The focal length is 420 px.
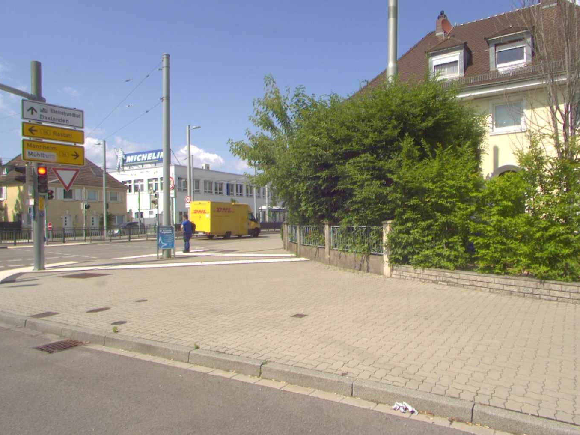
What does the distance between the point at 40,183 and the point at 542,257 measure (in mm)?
52215

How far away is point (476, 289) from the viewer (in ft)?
24.1

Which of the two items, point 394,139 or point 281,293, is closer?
point 281,293

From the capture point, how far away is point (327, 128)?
10827 millimetres

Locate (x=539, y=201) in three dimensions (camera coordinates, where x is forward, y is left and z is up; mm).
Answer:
(6560, -4013, 242)

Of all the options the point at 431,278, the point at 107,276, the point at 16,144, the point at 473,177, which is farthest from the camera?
the point at 16,144

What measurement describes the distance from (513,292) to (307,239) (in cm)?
845

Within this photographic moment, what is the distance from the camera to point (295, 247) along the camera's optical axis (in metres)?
16.4

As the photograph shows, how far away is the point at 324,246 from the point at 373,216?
3.41m

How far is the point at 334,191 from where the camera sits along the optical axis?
13.1 m

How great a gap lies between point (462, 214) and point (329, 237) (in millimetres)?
5213

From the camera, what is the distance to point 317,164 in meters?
11.4

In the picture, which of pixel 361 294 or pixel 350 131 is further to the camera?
pixel 350 131

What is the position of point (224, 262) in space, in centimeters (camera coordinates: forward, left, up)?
(1440, 221, -145)

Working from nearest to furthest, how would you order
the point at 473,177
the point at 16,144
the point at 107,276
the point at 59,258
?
the point at 473,177
the point at 107,276
the point at 16,144
the point at 59,258

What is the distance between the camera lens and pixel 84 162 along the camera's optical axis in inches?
569

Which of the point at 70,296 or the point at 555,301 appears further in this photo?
the point at 70,296

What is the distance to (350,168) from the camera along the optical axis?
10.5 meters

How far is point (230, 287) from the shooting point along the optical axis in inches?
350

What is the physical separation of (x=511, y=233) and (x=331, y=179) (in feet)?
17.6

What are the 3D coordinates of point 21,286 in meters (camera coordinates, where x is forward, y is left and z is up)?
(10.02, 6.17, -1.52)

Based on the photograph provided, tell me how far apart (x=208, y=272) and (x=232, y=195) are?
6776 centimetres

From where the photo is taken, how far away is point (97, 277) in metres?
11.2
